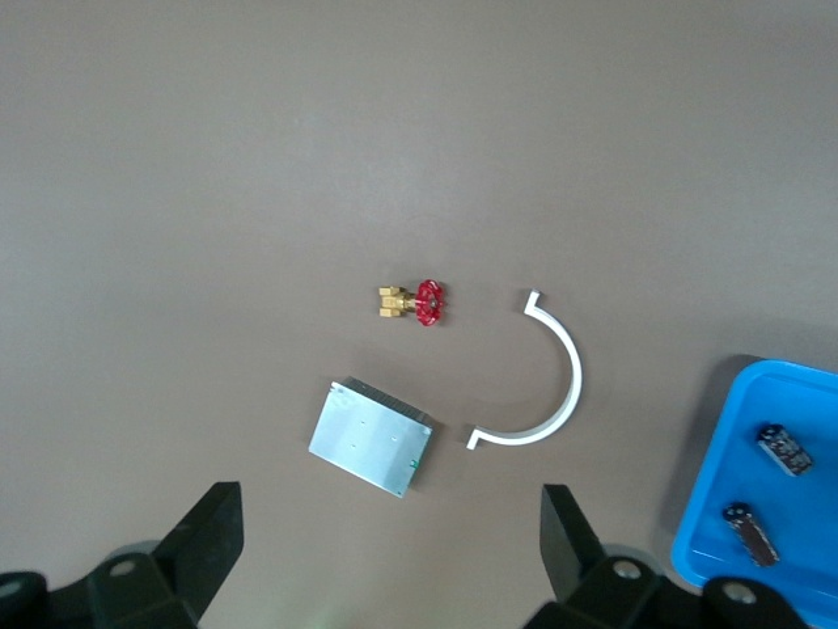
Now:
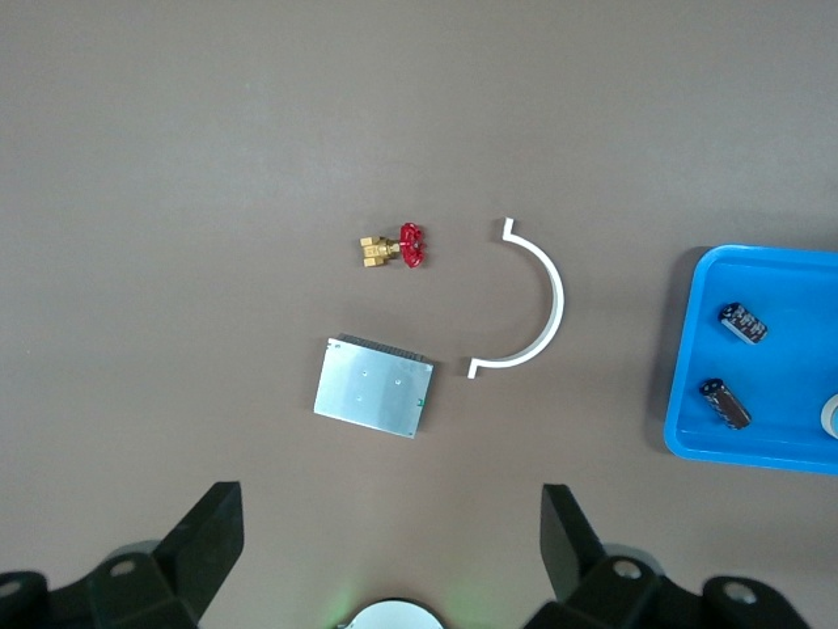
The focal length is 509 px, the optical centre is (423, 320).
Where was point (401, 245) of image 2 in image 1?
[417, 303]
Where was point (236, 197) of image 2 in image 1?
[269, 226]
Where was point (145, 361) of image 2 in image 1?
[164, 367]
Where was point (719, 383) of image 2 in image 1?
[746, 509]
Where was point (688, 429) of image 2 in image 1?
[702, 550]
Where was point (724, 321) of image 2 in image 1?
[762, 443]
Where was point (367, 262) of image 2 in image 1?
[383, 312]
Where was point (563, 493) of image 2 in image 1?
on the gripper
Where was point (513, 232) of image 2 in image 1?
[538, 306]
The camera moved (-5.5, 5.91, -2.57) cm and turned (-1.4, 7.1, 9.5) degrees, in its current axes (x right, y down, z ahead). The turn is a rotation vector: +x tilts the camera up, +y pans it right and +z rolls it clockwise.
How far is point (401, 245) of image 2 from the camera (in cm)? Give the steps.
In image 1: (417, 303)
Lens distortion: small
With the camera's turn undone = (417, 303) rotated by (1.4, -7.1, -9.5) degrees = (350, 297)
Shift in y = 297 − 245 = 52 px
Pixels from centre = 297 − 320 = -23 px
Depth = (focal length × move down − pixels from centre × move ahead) ÷ shift = (509 × 5.91 − (-23) × (-2.57)) ÷ 52 = (3008.19 − 59.11) ÷ 52 = 2949.08 ÷ 52 = 56.7 cm
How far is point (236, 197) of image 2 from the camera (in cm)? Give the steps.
In image 1: (269, 226)
Lens distortion: small
With the camera's turn undone = (269, 226) rotated by (1.4, -7.1, -9.5) degrees = (181, 242)
Shift in x = 181 − 236 = -55 px
Pixels from centre = 181 − 423 = -242 px
Depth = (focal length × move right − pixels from centre × move ahead) ÷ shift = (509 × (-5.5) − (-242) × (-2.57)) ÷ (-55) = (-2799.5 − 621.94) ÷ (-55) = -3421.44 ÷ (-55) = 62.2 cm
